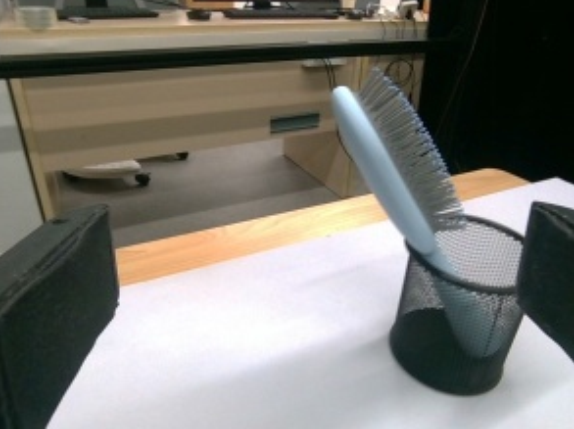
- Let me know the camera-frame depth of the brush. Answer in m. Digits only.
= 0.226
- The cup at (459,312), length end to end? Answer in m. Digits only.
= 0.125
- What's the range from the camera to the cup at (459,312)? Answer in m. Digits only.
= 0.263
